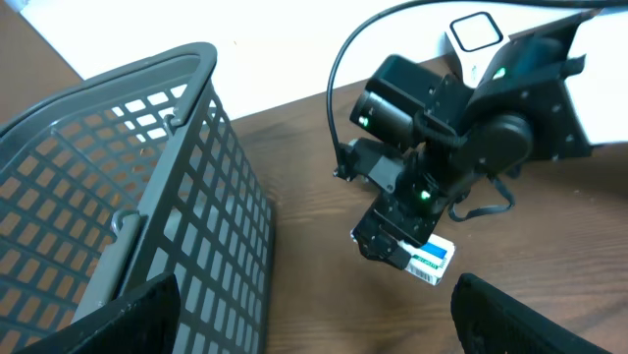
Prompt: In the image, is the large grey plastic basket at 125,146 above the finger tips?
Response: yes

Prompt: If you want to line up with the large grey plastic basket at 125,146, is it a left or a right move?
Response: left

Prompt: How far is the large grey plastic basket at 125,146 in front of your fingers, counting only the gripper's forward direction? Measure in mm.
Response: 348

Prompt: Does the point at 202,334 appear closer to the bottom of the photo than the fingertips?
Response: yes

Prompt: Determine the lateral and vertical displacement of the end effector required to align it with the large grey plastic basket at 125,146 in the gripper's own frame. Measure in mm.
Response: left: 270; down: 85

